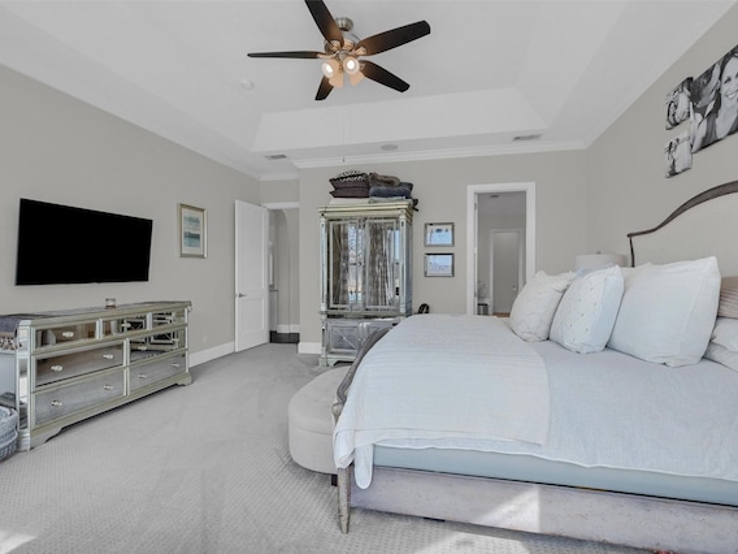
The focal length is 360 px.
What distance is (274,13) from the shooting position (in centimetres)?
264

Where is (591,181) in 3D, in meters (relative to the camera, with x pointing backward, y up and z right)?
(-3.99, 1.08, 2.52)

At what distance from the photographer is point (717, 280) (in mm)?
1414

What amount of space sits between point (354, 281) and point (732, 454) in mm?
3456

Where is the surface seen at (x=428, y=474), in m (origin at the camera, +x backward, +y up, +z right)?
(-1.49, -0.82, 0.25)

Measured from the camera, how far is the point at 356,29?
2824mm

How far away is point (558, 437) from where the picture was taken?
1.33m

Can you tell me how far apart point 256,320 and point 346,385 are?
4.20 m

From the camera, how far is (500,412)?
138cm

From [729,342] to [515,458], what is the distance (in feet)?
3.08

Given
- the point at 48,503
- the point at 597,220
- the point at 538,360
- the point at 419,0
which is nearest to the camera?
the point at 538,360

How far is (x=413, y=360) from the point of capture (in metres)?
1.51

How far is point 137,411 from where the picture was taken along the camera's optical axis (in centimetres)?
298

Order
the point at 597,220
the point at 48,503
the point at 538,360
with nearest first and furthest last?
the point at 538,360, the point at 48,503, the point at 597,220

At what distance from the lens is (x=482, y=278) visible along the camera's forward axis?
8.73 metres

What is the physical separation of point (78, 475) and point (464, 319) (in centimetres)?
257

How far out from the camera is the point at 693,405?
123 centimetres

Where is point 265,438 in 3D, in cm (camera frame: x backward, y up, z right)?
(-246, -110, -70)

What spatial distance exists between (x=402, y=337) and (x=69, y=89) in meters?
3.43

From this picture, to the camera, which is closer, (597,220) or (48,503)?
(48,503)

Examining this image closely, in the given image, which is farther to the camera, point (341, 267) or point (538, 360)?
point (341, 267)

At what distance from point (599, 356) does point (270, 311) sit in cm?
568

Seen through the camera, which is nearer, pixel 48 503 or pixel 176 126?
pixel 48 503
